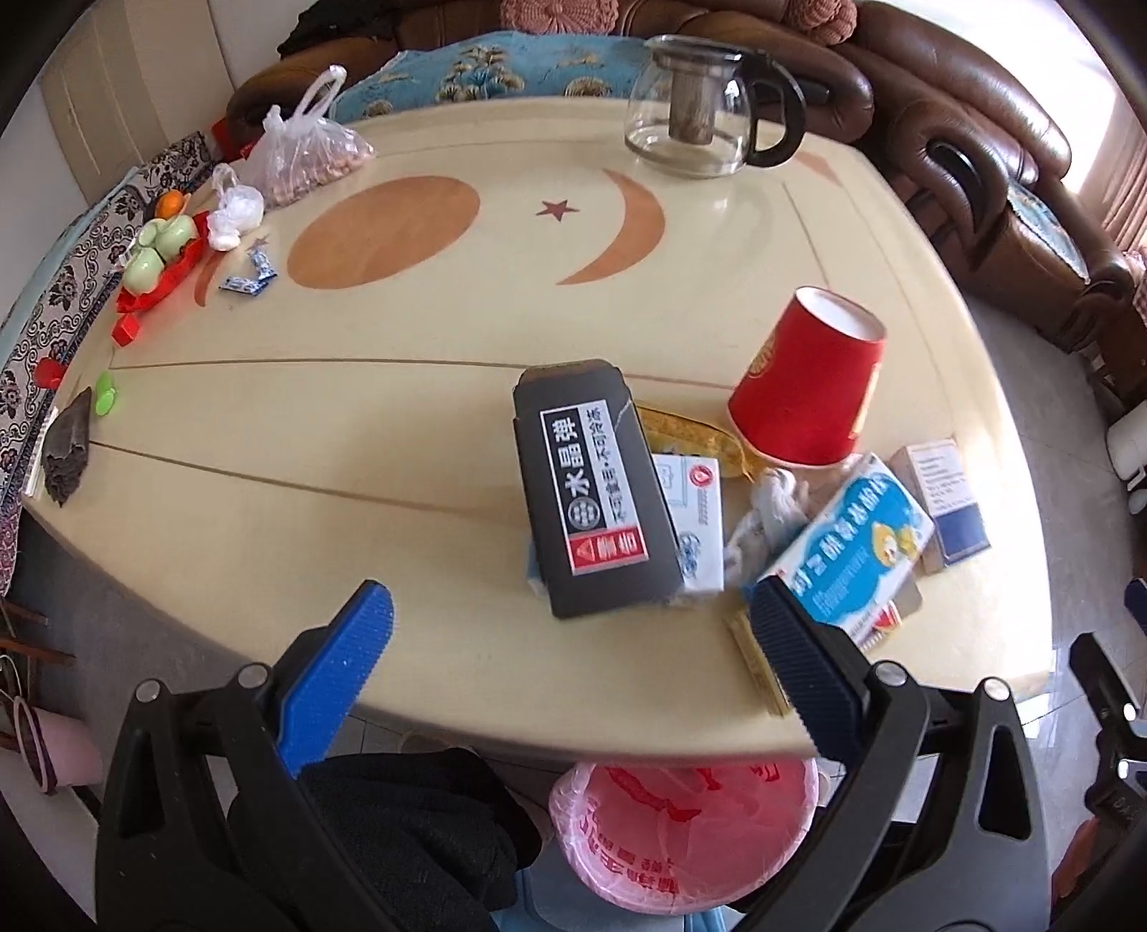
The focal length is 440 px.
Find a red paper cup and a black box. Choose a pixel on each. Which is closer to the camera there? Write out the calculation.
Red paper cup: at (807, 381), depth ≈ 19.0 cm
Black box: at (596, 495), depth ≈ 16.4 cm
Depths: 16.4 < 19.0
Closer to the camera: black box
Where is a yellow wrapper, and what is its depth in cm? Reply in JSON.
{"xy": [689, 438], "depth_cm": 22.4}
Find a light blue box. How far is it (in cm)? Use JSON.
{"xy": [854, 545], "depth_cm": 18.0}
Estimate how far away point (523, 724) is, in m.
0.188
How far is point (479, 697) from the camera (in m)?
0.194
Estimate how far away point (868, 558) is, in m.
0.177
